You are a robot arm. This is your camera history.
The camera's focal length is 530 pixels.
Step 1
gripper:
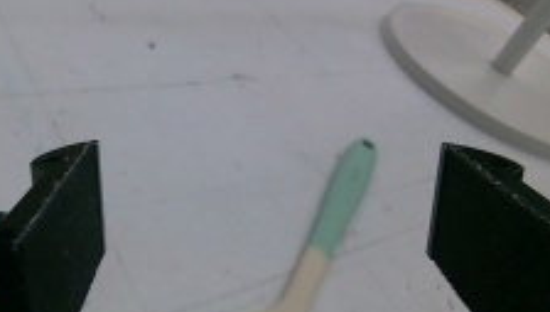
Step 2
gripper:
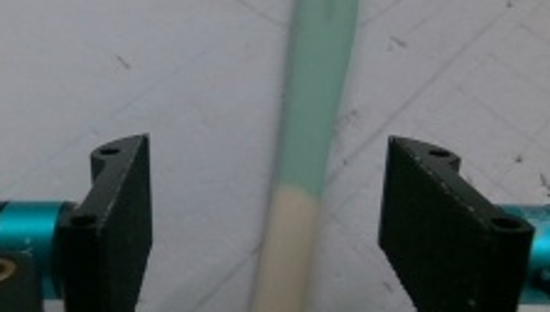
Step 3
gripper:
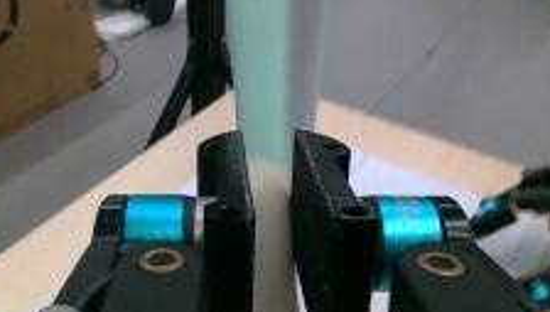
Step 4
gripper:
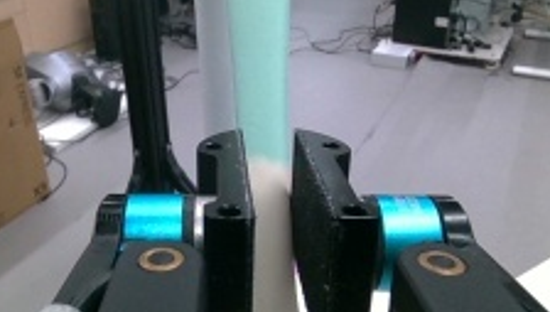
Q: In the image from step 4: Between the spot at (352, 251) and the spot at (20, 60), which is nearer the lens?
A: the spot at (352, 251)
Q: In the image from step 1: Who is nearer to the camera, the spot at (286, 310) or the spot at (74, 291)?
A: the spot at (74, 291)
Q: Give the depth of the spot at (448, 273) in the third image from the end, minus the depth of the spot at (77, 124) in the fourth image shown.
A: -89.4 in
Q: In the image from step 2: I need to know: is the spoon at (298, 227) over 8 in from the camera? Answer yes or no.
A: no
